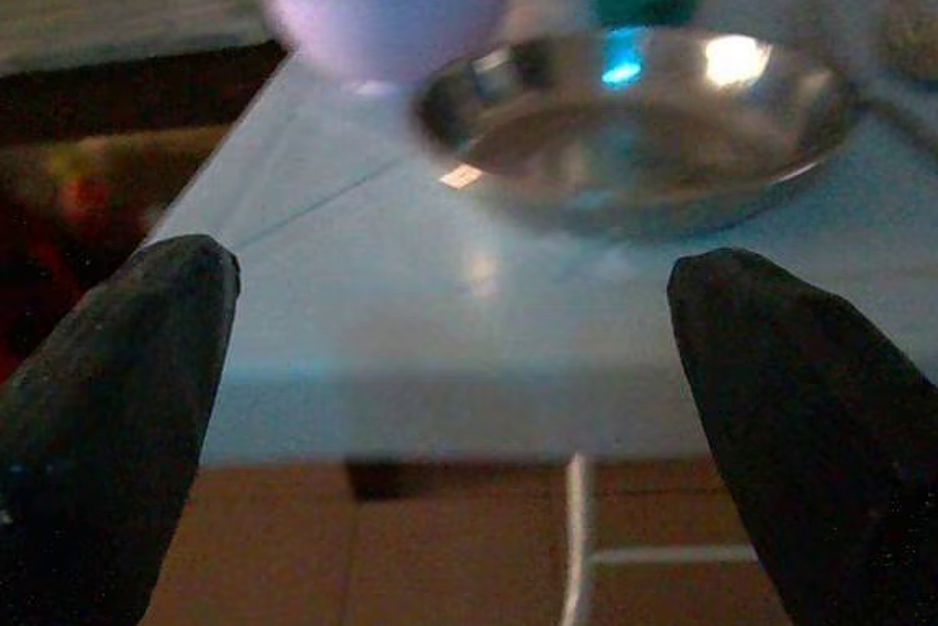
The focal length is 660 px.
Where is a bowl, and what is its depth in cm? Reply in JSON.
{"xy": [634, 131], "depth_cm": 27.7}
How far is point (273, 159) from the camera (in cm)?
30.7
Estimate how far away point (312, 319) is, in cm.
20.3
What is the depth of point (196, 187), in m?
0.29
